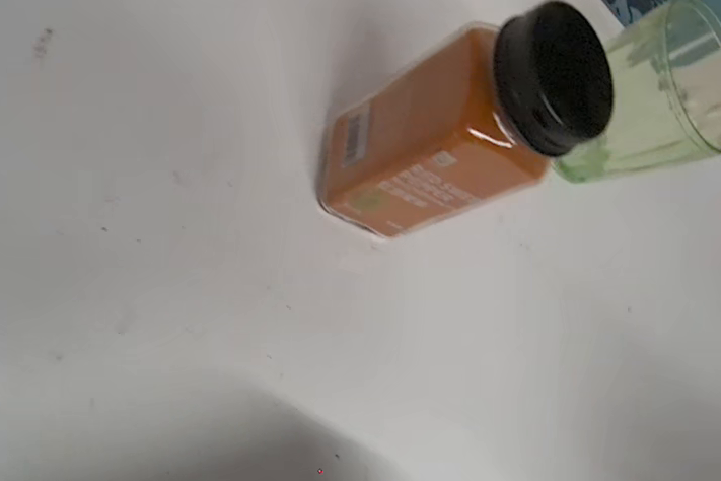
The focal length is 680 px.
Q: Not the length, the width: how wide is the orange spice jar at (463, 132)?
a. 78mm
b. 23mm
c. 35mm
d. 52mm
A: d
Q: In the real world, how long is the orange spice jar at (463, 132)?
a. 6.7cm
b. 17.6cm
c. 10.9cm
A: c
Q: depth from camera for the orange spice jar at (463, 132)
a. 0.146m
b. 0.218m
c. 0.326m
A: b
